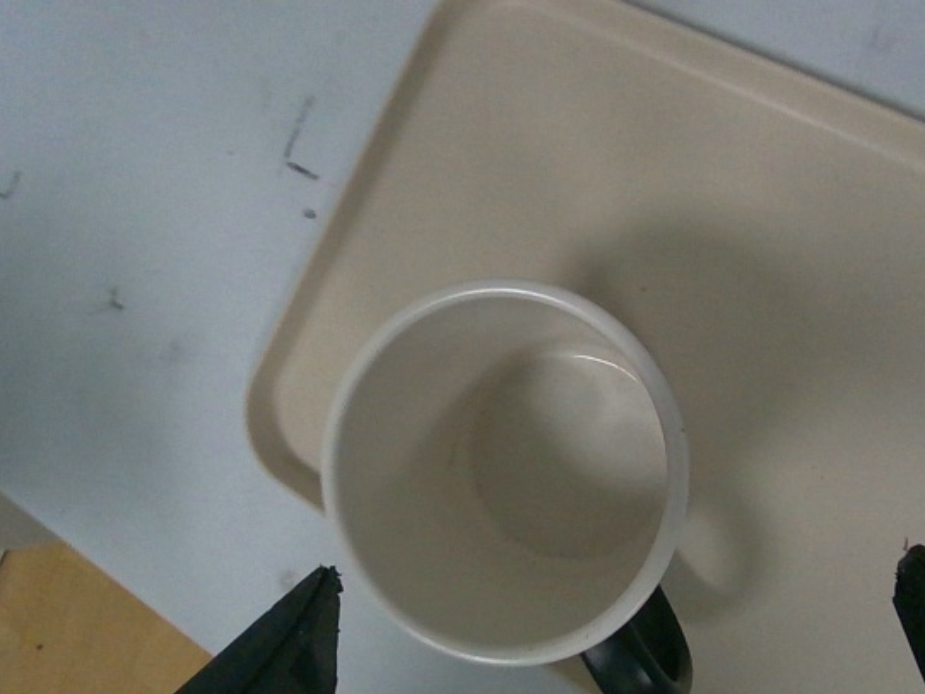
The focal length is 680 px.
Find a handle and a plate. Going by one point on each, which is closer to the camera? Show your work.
Handle: at (640, 657), depth ≈ 18.4 cm
Plate: at (807, 291), depth ≈ 23.0 cm
Compare the depths: 18.4 < 23.0
Answer: handle
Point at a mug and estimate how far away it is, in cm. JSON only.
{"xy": [501, 496], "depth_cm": 25.5}
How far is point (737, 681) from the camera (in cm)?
23.2
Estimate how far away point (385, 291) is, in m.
0.273
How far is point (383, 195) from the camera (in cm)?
27.6
